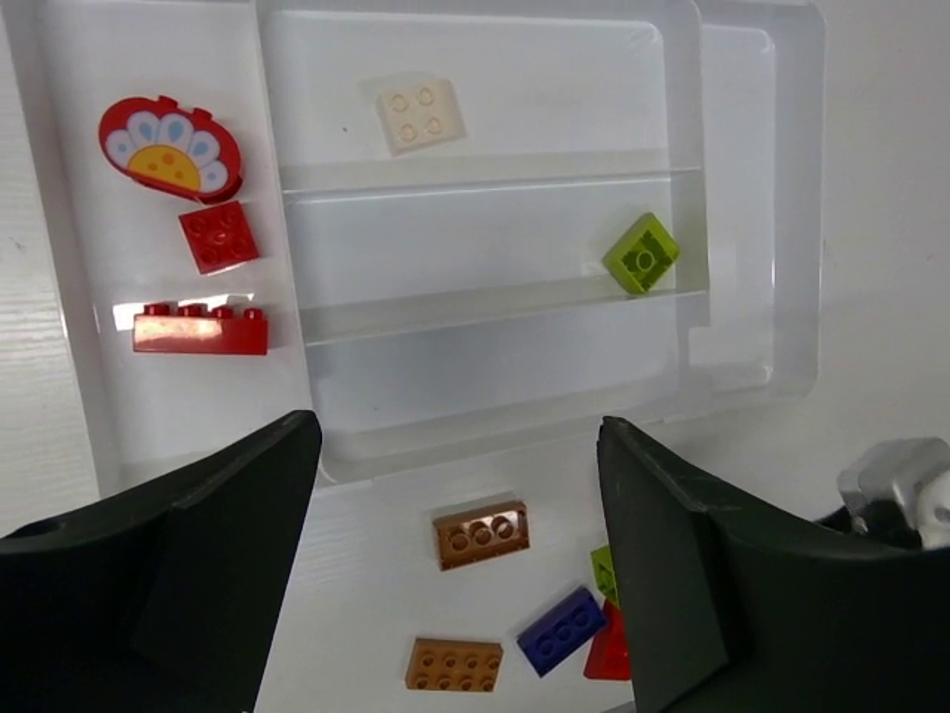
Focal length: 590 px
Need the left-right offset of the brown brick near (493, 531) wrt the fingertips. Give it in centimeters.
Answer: right by 1.8 cm
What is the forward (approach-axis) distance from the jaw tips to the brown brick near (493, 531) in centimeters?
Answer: around 8.0 cm
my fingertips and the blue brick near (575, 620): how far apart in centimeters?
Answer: around 32.8 cm
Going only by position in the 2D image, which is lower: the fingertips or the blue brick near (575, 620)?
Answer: the blue brick near (575, 620)
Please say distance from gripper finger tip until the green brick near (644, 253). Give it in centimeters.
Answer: around 27.8 cm
